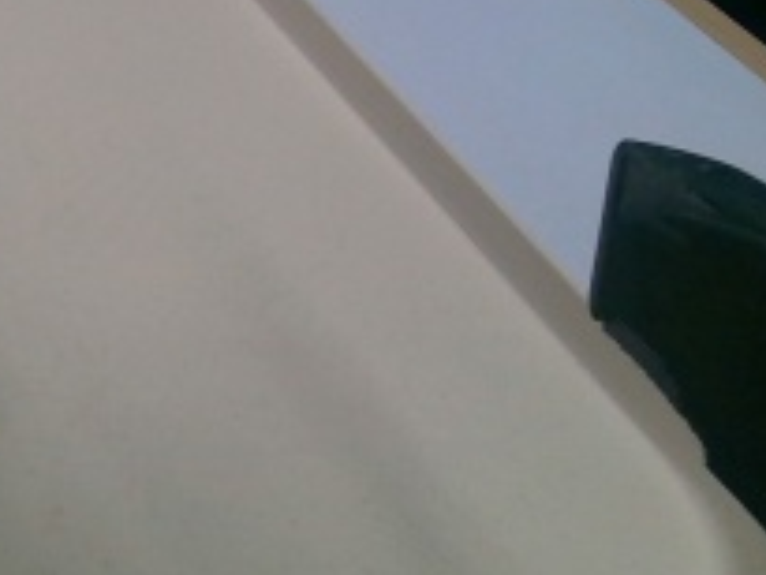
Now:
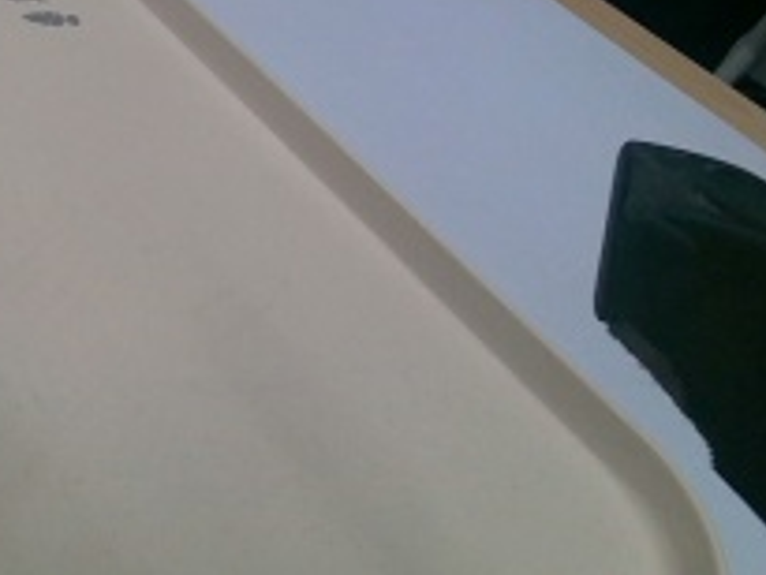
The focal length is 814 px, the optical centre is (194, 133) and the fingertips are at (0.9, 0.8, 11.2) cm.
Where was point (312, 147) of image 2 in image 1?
[370, 100]
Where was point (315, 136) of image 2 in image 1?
[375, 88]
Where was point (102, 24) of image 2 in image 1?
out of view
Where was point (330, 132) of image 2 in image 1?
[391, 85]
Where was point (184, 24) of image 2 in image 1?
out of view
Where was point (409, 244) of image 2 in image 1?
[466, 207]
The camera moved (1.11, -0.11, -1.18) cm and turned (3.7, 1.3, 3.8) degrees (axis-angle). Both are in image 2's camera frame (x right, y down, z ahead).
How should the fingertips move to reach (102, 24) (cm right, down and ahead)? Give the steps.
In image 1: out of view, so can't triangulate
Depth ≈ 29.5 cm
Right of the camera = (x - centre x) * depth / focal length = (102 - 194) * 29.5 / 814 = -3.3 cm
Down from the camera = (y - centre y) * depth / focal length = (24 - 133) * 29.5 / 814 = -4.0 cm
Offset = (right, down, depth) - fingertips = (-3.3, -4.0, 29.5) - (0.9, 0.8, 11.2) = (-4.2, -4.8, 18.3) cm
Is that point where the fingertips would close? no
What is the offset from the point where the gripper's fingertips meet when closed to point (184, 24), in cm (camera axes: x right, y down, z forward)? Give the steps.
In image 1: out of view, so can't triangulate
Depth ≈ 30.1 cm
Right of the camera = (x - centre x) * depth / focal length = (184 - 194) * 30.1 / 814 = -0.4 cm
Down from the camera = (y - centre y) * depth / focal length = (24 - 133) * 30.1 / 814 = -4.0 cm
Offset = (right, down, depth) - fingertips = (-0.4, -4.0, 30.1) - (0.9, 0.8, 11.2) = (-1.3, -4.8, 18.9) cm
Is that point where the fingertips would close? no
